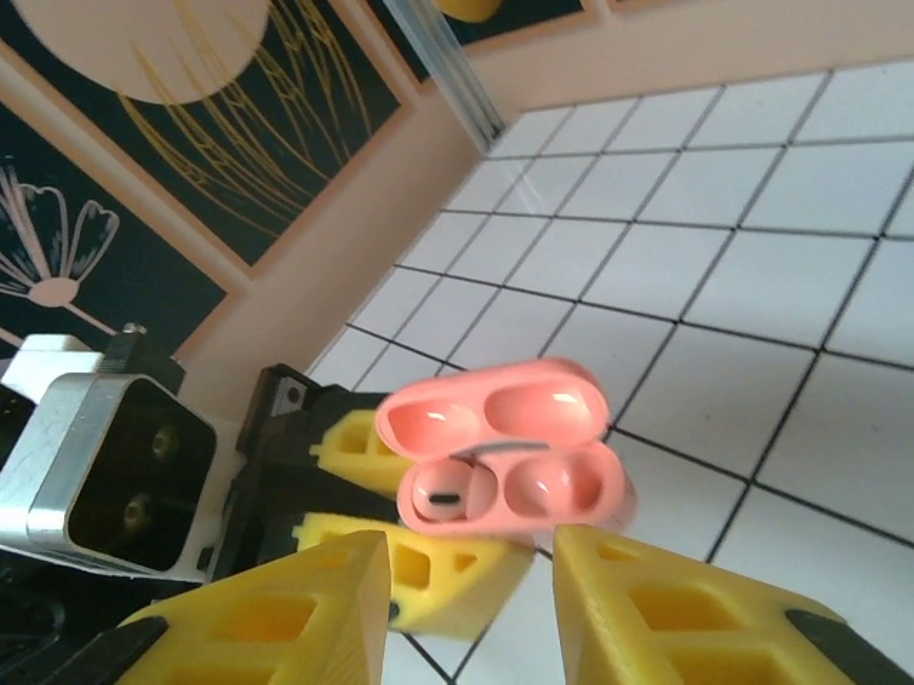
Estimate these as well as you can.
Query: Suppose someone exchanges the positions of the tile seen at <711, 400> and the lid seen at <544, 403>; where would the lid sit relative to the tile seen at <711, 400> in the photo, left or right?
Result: right
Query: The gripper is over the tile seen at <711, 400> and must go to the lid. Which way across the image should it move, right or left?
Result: left
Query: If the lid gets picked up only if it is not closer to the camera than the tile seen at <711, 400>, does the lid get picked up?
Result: no
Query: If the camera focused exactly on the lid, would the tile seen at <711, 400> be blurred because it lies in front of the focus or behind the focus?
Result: behind the focus
